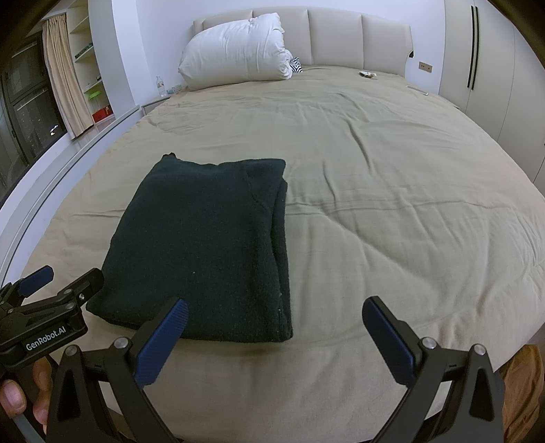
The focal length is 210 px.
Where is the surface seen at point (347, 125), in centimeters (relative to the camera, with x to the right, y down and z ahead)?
(19.2, -25.2, 48.8)

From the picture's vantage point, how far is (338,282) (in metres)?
0.207

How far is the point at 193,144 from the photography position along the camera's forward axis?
0.466 meters

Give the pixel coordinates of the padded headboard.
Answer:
(343, 38)

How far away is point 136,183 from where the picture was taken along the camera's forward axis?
376 millimetres

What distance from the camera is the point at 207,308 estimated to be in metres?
0.171

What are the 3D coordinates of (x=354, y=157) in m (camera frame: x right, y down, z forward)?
(0.154, -0.123, 0.373)

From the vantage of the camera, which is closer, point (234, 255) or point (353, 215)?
point (234, 255)

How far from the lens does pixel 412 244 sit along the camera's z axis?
0.750ft

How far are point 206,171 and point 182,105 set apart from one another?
702 millimetres

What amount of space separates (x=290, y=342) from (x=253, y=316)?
0.046 meters

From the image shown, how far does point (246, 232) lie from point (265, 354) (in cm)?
12.0

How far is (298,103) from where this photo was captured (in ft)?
2.068

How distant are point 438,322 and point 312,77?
4.228 ft

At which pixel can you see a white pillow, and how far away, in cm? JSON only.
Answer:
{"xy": [236, 55], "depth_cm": 85.8}

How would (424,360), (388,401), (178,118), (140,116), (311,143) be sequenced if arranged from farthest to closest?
(140,116) → (178,118) → (311,143) → (388,401) → (424,360)

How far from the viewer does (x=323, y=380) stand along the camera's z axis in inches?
5.54

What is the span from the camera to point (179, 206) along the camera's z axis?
0.827 ft

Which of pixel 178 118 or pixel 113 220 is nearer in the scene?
pixel 113 220
